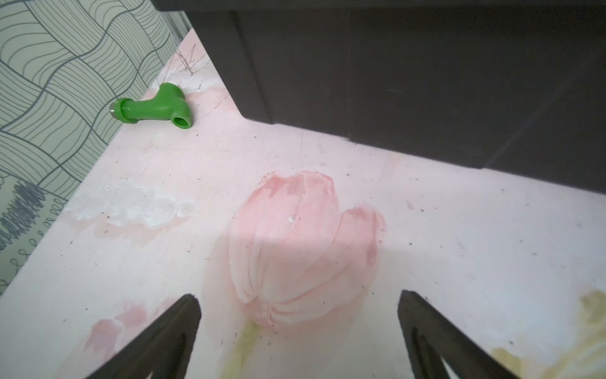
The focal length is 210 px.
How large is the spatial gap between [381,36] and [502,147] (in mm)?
95

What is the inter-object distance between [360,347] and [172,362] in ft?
0.295

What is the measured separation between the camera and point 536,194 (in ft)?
0.439

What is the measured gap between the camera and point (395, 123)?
0.466ft

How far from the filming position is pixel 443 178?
0.150 metres

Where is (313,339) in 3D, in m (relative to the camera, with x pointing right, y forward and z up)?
(0.008, 0.120, -0.082)

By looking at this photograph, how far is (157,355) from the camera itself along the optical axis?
7.1 cm

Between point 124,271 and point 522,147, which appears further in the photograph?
point 124,271

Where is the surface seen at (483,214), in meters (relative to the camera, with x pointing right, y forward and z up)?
(0.117, 0.134, -0.018)

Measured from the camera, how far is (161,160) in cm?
21.7

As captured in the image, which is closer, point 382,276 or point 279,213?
point 382,276

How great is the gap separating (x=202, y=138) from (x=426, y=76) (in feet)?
0.654

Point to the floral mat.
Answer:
(458, 246)

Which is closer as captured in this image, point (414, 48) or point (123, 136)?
point (414, 48)

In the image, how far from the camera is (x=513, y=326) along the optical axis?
0.107 metres

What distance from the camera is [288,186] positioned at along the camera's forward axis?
0.565ft

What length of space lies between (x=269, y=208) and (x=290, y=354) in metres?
0.088

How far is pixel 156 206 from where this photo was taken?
189 millimetres
